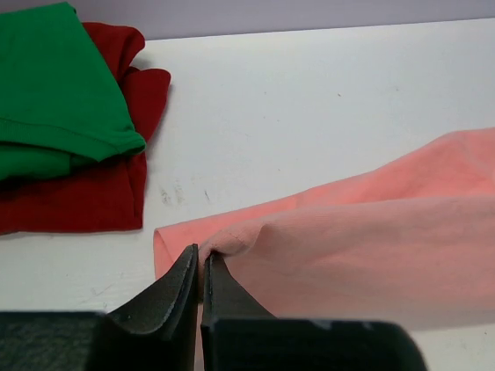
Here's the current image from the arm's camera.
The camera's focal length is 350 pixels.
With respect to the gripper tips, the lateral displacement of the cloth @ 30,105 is 0.150 m to the left.
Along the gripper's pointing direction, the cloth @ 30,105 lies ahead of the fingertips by 0.165 m.
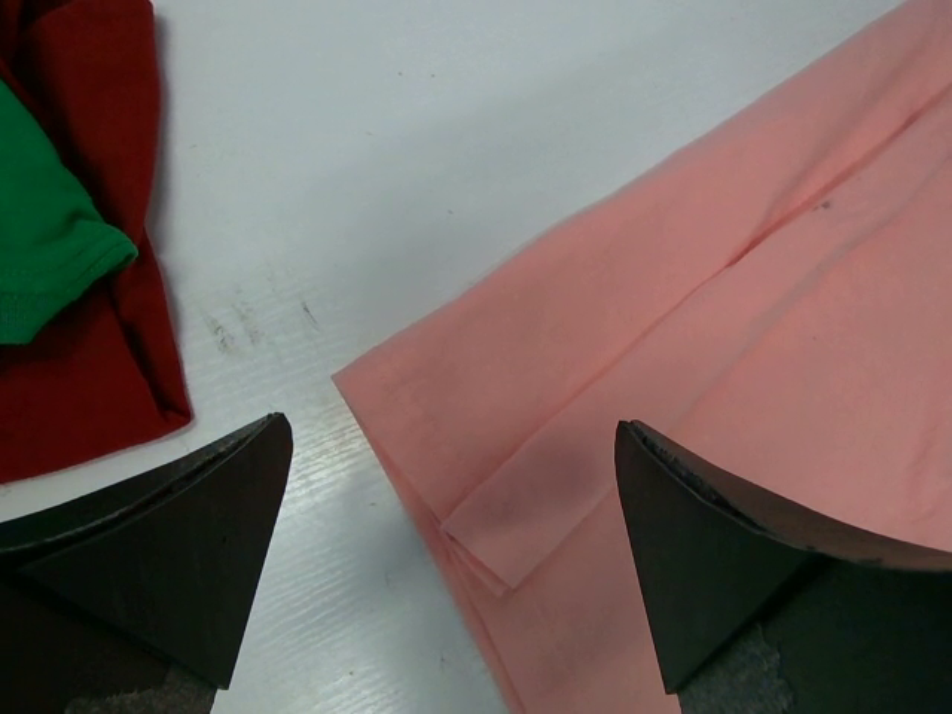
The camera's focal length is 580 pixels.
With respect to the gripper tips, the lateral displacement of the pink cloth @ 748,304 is 0.131 m to the right.
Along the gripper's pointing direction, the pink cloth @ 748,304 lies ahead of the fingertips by 0.110 m.
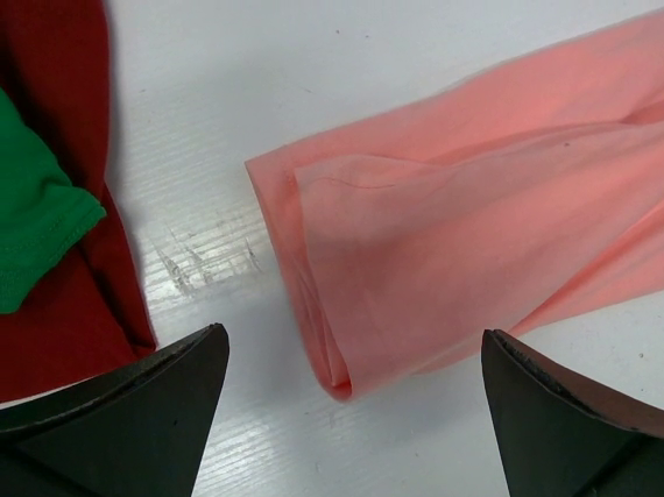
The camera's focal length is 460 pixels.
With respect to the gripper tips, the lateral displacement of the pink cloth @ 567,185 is 0.115 m to the right.
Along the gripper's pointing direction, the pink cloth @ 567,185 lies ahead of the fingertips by 0.126 m.
